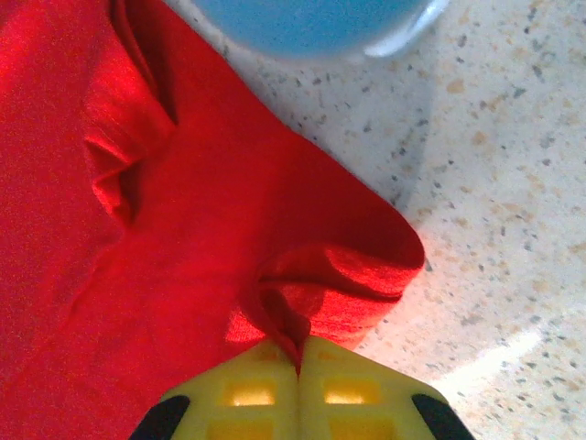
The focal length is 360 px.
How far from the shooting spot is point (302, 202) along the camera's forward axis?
133 mm

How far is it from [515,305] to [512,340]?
1.3cm

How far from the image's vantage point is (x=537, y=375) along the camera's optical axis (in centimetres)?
11.7

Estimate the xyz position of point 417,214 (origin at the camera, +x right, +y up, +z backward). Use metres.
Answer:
(0.041, 0.003, -0.120)

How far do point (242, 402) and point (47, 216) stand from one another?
7.04 inches

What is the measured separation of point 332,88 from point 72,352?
0.211 meters

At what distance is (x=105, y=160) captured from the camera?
0.431 ft

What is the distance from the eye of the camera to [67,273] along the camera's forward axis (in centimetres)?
19.6

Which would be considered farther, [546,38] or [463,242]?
[463,242]

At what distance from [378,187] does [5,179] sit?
20.4cm

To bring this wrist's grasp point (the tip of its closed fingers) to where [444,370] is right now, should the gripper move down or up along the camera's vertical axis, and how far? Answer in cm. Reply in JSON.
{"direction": "down", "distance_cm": 1.9}

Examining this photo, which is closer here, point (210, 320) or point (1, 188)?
point (210, 320)

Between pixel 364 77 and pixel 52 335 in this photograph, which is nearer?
pixel 364 77

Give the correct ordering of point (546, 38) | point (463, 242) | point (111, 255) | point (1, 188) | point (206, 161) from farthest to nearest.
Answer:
point (1, 188)
point (111, 255)
point (206, 161)
point (463, 242)
point (546, 38)

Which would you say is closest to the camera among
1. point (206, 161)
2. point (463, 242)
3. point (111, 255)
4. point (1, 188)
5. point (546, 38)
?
point (546, 38)

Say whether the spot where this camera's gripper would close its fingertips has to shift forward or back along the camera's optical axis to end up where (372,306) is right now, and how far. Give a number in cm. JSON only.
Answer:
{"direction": "forward", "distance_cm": 3.4}

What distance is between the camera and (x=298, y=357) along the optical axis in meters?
0.078

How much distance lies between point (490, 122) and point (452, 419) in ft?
0.277

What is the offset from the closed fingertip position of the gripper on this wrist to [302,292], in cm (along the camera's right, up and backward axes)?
(0.2, 1.0, -3.3)

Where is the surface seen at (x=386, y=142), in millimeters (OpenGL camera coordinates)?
(30, 27, -118)

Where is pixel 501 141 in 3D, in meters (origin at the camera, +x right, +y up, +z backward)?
(0.061, 0.024, -0.105)

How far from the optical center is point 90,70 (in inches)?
4.97

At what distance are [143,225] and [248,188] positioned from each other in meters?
0.059

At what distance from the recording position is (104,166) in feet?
0.432

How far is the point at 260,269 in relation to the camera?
0.134m

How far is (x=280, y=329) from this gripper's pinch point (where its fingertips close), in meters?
0.009

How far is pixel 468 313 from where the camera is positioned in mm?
121
